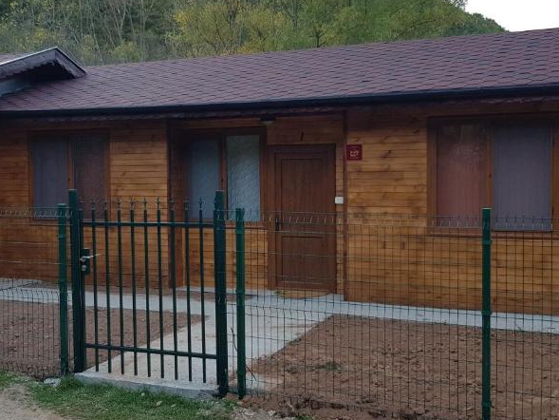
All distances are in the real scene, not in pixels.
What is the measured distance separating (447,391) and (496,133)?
4.80m

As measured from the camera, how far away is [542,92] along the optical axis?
31.4 feet

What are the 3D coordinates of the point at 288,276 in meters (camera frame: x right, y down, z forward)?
(0.13, 0.99, 11.60)

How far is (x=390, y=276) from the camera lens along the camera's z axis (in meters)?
10.6

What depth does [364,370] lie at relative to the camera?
279 inches

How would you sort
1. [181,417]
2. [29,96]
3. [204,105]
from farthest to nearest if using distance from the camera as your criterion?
[29,96] → [204,105] → [181,417]

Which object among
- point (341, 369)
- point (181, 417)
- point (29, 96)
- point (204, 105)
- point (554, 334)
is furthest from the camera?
point (29, 96)

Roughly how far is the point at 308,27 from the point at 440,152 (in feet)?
78.6

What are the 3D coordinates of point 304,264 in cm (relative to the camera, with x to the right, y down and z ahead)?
(36, 81, 1161)

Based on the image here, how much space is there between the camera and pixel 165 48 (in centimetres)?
3843

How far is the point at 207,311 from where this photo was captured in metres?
10.0

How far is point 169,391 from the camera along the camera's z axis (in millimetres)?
6307

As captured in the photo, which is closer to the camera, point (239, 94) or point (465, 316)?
point (465, 316)

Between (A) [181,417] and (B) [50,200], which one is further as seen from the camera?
(B) [50,200]

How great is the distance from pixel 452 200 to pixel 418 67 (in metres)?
2.26

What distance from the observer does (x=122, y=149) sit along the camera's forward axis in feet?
39.7

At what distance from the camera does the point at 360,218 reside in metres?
10.5

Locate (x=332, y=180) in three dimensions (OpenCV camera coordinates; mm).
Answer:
(761, -434, 11391)

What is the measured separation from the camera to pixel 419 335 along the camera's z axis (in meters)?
8.63

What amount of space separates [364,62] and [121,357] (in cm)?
737

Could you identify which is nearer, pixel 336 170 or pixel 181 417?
pixel 181 417

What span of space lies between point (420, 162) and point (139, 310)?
418cm

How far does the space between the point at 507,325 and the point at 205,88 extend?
5835 mm
